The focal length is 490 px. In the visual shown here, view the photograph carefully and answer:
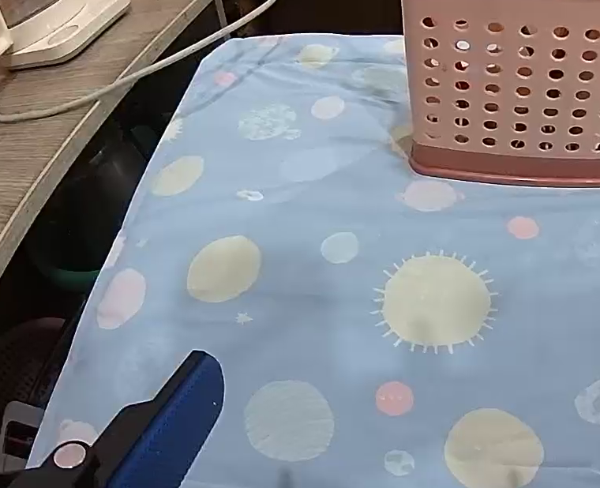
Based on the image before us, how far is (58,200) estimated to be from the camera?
22.40 inches

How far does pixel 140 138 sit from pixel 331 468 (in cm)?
54.8

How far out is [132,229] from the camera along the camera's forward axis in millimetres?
370

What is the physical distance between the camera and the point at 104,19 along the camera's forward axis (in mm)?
485

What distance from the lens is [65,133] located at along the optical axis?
366 mm

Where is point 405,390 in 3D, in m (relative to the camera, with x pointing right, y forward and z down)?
(0.052, 0.241, 0.077)

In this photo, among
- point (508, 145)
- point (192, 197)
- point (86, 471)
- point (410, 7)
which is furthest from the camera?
point (192, 197)

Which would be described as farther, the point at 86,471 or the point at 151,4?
the point at 151,4

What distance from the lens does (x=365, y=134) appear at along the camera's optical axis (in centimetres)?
37.5

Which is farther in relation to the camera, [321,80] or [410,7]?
[321,80]

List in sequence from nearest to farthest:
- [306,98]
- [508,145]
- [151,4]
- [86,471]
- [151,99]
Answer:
[86,471], [508,145], [306,98], [151,4], [151,99]

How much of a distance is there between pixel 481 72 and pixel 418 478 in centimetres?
22.8

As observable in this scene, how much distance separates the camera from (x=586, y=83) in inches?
9.37

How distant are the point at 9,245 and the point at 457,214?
31.7 centimetres

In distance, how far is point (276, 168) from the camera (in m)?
0.372

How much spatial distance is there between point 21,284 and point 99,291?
39.4cm

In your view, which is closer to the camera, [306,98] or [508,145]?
[508,145]

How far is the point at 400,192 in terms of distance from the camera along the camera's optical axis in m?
0.328

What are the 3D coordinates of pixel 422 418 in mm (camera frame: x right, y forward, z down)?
(58, 229, 89)

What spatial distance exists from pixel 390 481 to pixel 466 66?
9.25 inches

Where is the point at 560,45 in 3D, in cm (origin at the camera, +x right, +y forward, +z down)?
(14.1, 22.5, -11.1)

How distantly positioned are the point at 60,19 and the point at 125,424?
547mm

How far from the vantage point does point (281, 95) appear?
1.429 ft
